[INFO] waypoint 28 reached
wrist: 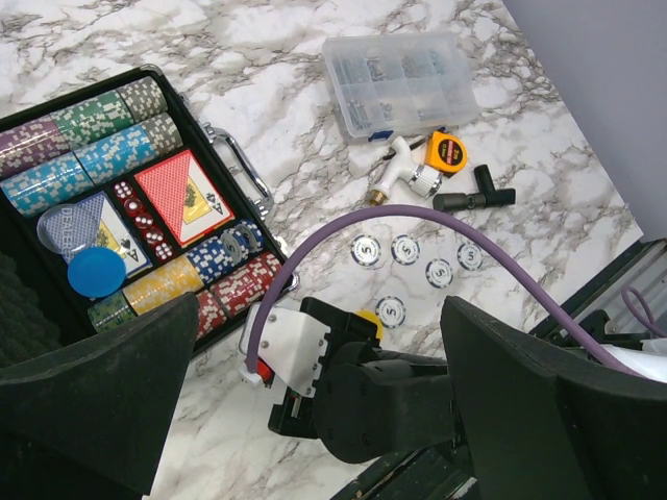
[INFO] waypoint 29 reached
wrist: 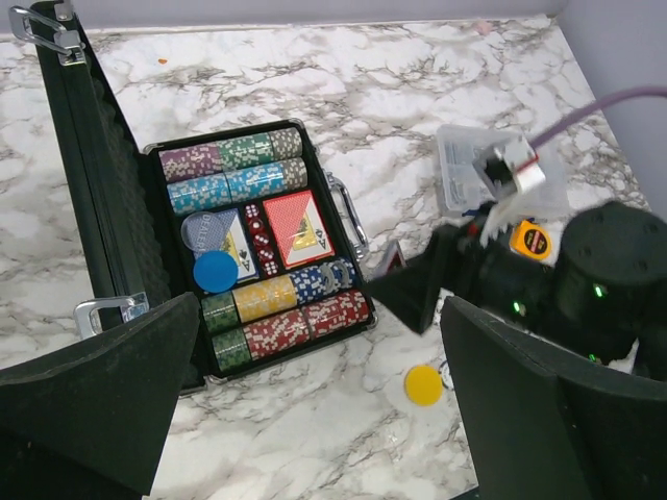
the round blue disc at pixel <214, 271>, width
50 mm

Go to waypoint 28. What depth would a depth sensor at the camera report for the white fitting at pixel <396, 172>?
534 mm

